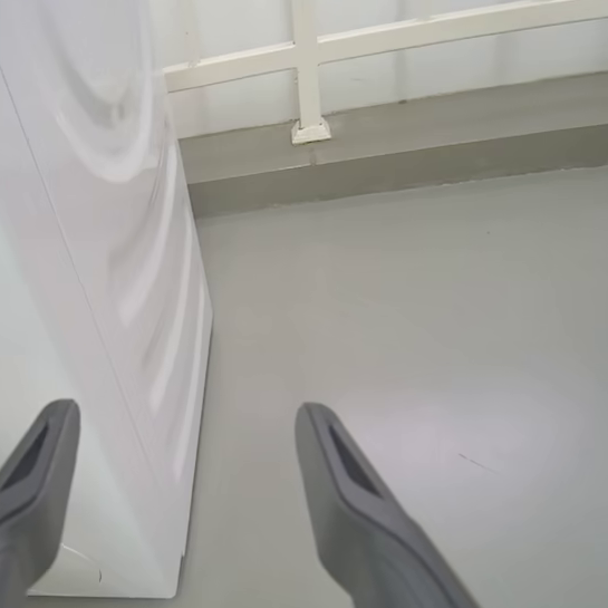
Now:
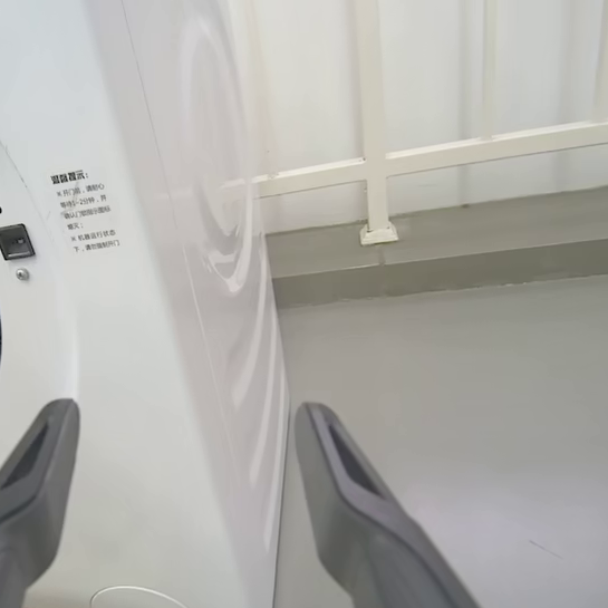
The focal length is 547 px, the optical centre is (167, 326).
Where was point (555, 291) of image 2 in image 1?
[491, 190]
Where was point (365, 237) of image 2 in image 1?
[296, 135]
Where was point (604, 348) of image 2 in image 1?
[540, 247]
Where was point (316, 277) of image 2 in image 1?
[242, 181]
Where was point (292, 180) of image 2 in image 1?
[215, 70]
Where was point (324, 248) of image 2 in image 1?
[252, 150]
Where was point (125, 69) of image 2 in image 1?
out of view
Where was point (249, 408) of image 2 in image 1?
[148, 322]
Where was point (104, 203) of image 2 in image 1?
out of view
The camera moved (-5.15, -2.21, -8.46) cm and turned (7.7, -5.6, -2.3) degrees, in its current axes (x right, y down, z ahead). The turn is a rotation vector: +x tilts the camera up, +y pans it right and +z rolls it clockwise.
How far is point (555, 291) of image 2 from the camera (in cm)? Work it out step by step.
Same point in image 1: (491, 190)
Lens distortion: too large to triangulate
Estimated depth: about 91.9 cm
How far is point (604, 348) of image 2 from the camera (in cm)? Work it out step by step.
Same point in image 1: (540, 247)
Lens distortion: too large to triangulate
Estimated depth: about 77.3 cm
